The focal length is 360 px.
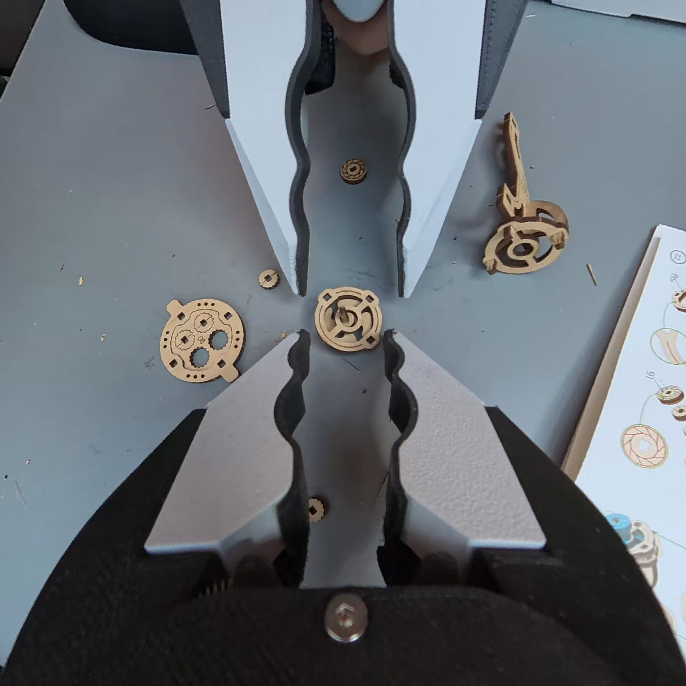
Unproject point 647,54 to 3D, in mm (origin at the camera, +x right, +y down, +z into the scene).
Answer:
(146, -137, 179)

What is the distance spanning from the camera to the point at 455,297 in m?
0.162

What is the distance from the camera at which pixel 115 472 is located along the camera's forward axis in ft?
0.537

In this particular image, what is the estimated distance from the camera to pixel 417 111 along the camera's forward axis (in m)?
0.115

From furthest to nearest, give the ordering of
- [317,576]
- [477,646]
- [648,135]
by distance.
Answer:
[648,135], [317,576], [477,646]

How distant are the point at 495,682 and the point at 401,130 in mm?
209

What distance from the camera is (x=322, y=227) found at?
0.595 feet

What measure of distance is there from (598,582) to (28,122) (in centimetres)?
33.1

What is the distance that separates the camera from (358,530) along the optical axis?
14.2 cm

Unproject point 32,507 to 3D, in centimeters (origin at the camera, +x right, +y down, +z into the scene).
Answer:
(-14.2, 7.6, 16.5)

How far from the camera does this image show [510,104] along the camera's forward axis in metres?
0.183

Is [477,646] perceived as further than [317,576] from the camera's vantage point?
No

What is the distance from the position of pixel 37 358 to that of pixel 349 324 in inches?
6.27

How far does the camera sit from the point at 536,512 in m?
0.065

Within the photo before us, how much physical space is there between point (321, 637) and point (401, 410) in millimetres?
63

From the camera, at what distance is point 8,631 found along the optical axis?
15.1 centimetres

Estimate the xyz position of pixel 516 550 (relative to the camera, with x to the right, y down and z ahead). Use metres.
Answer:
(0.030, 0.036, 0.060)

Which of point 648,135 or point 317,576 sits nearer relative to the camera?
point 317,576

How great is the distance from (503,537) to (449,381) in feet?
0.155

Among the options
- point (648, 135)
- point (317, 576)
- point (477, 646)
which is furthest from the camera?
point (648, 135)

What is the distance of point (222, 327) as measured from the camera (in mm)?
171

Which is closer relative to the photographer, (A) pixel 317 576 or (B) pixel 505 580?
(B) pixel 505 580

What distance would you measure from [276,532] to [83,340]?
0.553 feet
